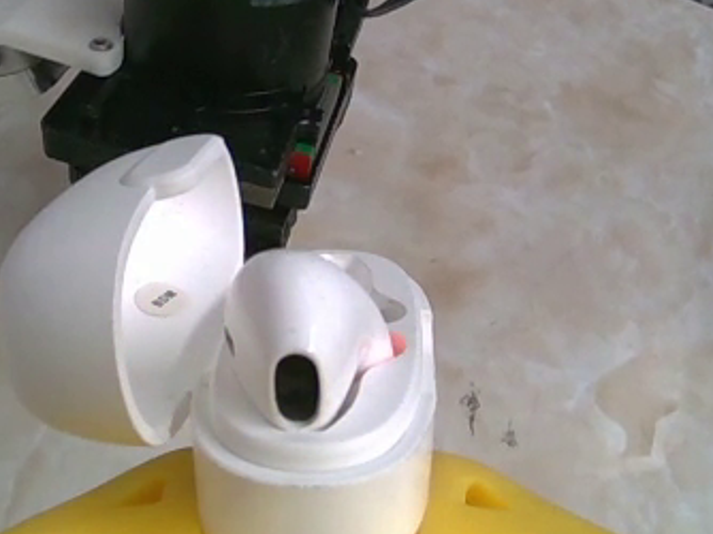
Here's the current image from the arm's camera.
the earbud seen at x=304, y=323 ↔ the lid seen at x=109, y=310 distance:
1.5 cm
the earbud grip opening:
1.3 cm
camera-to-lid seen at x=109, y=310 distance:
6.2 cm
